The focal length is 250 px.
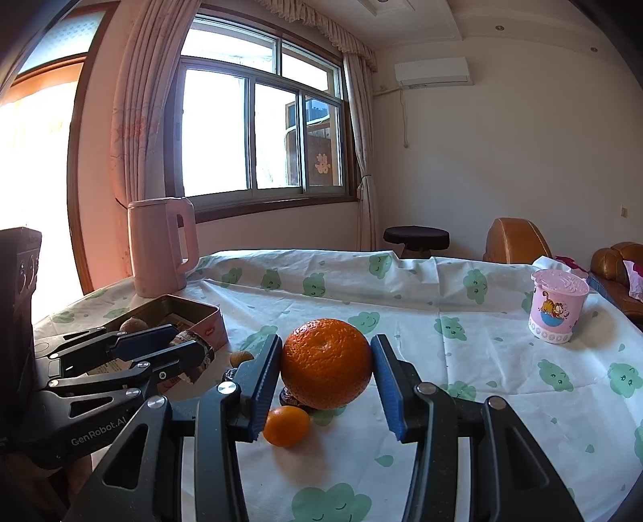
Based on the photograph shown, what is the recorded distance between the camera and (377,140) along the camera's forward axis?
7.662 feet

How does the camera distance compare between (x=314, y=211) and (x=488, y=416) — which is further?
(x=314, y=211)

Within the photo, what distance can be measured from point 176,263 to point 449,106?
261.7 cm

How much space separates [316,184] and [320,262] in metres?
1.80

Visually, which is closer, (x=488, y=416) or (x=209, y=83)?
(x=488, y=416)

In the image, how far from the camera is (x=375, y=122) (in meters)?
2.28

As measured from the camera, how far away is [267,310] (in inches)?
15.47

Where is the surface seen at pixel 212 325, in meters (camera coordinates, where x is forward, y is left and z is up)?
(0.285, 0.141, -0.061)

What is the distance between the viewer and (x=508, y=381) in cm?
19.3

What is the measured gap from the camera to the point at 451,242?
2214 mm

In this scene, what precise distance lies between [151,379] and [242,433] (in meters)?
0.07

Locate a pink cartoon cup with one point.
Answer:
(557, 305)

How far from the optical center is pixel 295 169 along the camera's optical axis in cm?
186.1

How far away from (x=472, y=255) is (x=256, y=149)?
2133 mm

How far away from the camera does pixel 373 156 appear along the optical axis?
7.310ft

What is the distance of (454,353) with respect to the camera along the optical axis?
25.6cm

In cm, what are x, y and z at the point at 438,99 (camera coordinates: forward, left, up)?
(180.5, -114.3, 178.4)

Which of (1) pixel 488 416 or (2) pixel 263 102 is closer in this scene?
(1) pixel 488 416
